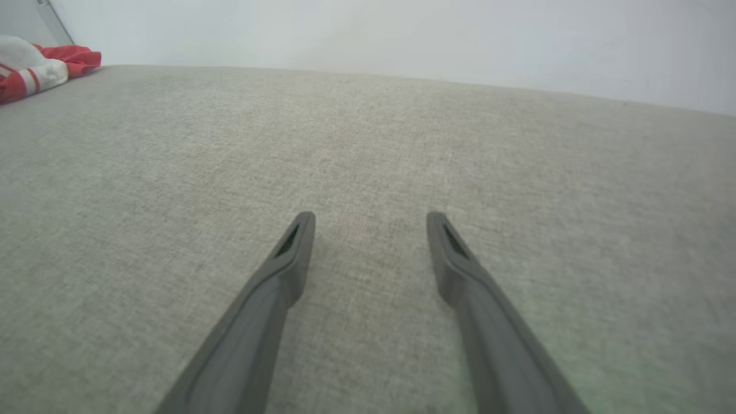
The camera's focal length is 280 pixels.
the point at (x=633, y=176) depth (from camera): 5.4 inches
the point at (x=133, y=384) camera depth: 3.0 inches
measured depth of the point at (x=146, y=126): 7.6 inches
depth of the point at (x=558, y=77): 15.2 inches
